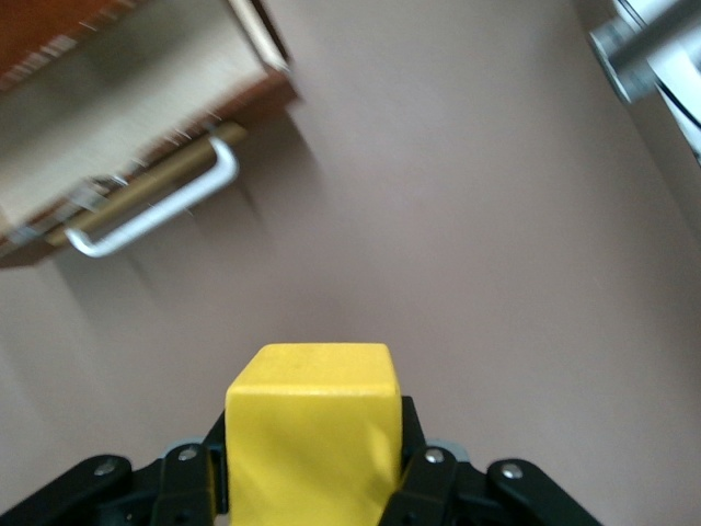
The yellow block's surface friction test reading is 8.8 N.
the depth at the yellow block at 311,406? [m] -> 0.118 m
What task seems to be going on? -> The gripper seems to be moving a yellow block, perhaps to put it in the open drawer.
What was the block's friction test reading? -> The block's friction test reading was 8.8 N.
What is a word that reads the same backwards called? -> A palindrome
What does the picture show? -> It shows a black gripper with a yellow block, near a wooden drawer with a white handle on a plain surface.
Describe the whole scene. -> A black gripper at the bottom of the view has a bright yellow block between its fingers. At the upper left is a brown wooden drawer with a pale inside and a white handle, over a plain greyish-beige surface. Part of a shiny metallic object shows in the upper right corner.
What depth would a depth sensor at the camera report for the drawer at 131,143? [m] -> 0.399 m
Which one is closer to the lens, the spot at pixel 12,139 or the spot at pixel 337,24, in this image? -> The spot at pixel 12,139
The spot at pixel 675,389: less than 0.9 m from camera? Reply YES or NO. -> YES
